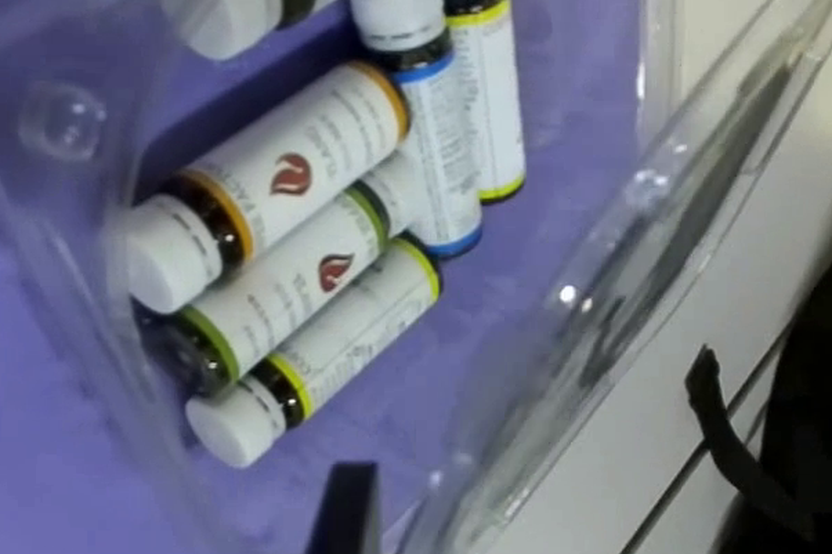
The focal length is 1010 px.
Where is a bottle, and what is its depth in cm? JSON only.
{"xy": [242, 419], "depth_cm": 24.5}
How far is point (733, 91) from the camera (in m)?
0.492
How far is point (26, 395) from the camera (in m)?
0.219
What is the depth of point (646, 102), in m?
0.416
